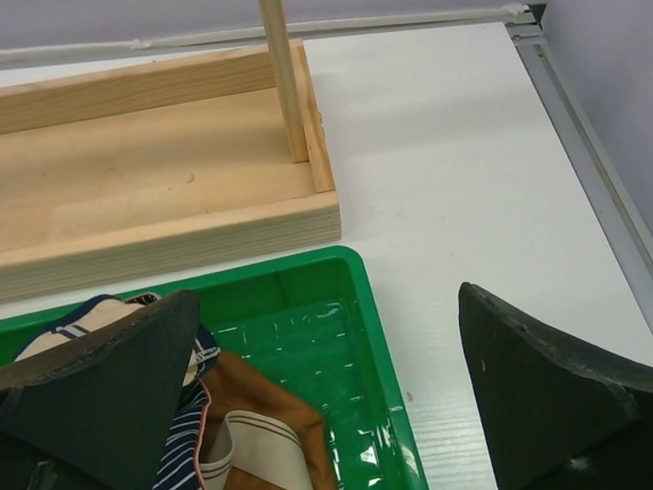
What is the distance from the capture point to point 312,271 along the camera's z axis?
336 mm

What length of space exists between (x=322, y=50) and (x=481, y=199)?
0.960 ft

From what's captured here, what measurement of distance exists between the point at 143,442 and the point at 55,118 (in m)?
0.51

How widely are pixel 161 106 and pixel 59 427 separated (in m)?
0.50

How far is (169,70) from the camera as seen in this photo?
1.599 feet

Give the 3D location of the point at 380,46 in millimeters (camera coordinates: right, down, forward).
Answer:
(69, -252, 565)

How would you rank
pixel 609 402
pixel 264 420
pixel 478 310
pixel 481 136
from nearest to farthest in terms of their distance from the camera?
pixel 609 402 → pixel 478 310 → pixel 264 420 → pixel 481 136

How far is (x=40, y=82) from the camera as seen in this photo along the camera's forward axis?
0.48 m

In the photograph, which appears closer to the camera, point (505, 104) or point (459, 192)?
point (459, 192)

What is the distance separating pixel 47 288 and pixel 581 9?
646 mm

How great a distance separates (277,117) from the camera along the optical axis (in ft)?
1.63

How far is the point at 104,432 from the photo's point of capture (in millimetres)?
93

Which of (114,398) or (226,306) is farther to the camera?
(226,306)

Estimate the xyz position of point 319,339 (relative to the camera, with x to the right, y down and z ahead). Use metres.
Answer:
(-0.006, 0.074, 0.355)

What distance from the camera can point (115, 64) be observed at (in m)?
0.57

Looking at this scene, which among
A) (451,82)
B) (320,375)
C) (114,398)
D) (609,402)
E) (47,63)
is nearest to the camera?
(609,402)

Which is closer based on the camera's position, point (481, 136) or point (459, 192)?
point (459, 192)

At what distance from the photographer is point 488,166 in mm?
444

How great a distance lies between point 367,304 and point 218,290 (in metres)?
0.11

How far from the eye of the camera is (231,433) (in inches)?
10.92

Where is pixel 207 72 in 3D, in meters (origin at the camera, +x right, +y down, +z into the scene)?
(-0.131, -0.190, 0.498)

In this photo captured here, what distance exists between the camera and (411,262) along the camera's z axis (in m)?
0.39

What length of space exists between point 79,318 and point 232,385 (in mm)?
110
